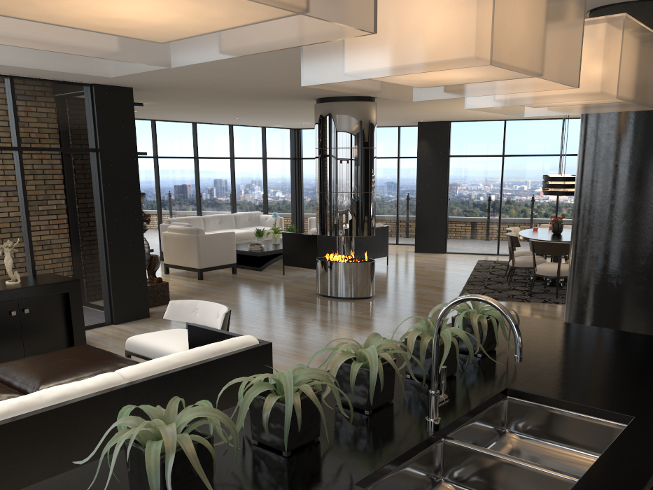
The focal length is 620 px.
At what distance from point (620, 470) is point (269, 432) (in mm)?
929

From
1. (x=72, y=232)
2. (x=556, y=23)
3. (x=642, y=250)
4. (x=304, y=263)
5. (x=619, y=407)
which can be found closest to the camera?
(x=556, y=23)

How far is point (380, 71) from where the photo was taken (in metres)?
1.53

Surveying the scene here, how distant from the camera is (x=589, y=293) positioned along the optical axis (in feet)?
12.8

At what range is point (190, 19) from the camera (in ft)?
3.50

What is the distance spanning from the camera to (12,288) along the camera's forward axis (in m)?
5.79

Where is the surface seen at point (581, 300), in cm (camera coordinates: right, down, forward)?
(164, 36, 393)

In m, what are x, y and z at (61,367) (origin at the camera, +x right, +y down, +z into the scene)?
(-1.85, 0.85, 4.27)

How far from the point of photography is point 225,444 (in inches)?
67.3

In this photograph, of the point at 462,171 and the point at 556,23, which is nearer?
the point at 556,23

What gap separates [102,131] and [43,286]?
203 centimetres

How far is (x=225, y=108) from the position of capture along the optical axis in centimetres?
1010

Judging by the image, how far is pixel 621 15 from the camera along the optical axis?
200cm

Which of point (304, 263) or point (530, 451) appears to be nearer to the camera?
point (530, 451)

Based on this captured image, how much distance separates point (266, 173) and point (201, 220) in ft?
7.84

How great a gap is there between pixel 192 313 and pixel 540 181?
9.17m

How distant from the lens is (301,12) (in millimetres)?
899

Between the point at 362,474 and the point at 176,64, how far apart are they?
1.06 m

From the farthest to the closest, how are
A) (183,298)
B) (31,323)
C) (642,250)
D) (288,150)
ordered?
(288,150)
(183,298)
(31,323)
(642,250)

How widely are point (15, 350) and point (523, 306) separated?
6.06m

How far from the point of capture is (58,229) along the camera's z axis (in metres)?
6.89

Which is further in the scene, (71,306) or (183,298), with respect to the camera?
(183,298)

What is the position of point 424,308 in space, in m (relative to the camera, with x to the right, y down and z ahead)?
(1.30, 0.84, 8.13)
